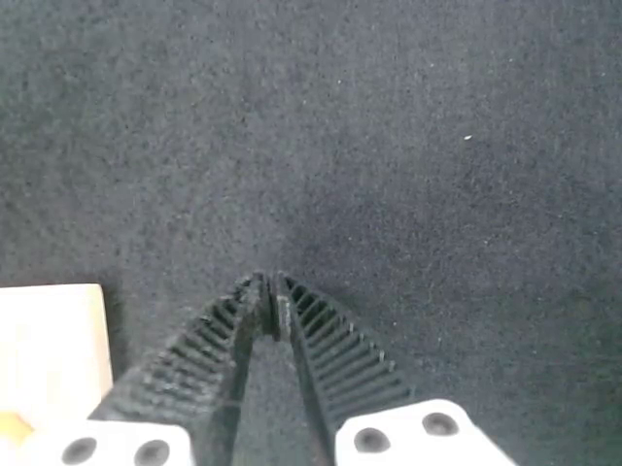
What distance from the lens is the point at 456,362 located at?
0.458 feet

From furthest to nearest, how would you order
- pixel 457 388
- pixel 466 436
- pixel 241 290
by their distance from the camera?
pixel 457 388 > pixel 241 290 > pixel 466 436

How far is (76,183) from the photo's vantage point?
13.7 centimetres

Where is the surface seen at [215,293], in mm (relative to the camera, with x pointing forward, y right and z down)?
(139, -28, 21)

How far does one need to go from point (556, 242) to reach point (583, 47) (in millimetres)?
59

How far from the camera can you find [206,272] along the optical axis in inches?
5.45

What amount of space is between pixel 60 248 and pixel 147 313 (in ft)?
0.11

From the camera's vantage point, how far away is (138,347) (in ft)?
0.46

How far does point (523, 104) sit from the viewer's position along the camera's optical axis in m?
0.13

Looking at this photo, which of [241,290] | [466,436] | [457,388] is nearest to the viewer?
[466,436]

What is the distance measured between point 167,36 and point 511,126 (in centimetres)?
10.7

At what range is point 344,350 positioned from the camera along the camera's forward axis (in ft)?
0.32

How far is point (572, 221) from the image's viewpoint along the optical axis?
136mm

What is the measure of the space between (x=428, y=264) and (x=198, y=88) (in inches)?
3.49

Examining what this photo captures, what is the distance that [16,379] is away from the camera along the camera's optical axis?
0.14 m

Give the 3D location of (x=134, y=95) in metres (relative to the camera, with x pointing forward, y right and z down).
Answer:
(0.134, -0.052, -0.040)

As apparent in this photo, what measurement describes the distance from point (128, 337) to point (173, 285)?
0.072 feet

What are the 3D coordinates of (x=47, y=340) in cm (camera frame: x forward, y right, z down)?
(14.1, -8.2, 3.6)

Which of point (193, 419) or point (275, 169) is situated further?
point (275, 169)

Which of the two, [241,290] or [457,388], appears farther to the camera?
[457,388]

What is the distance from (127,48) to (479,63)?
106 millimetres

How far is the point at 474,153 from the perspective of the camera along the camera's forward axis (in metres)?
0.14

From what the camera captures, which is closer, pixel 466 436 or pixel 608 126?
pixel 466 436
